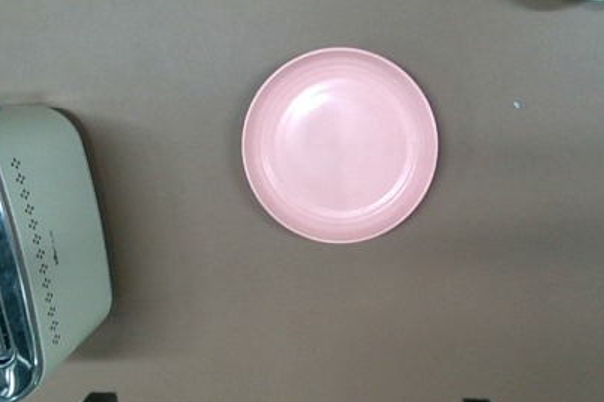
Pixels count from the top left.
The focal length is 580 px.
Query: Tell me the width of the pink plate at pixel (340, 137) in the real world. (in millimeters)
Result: 198 mm
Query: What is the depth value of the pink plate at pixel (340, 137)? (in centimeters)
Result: 60.7 cm
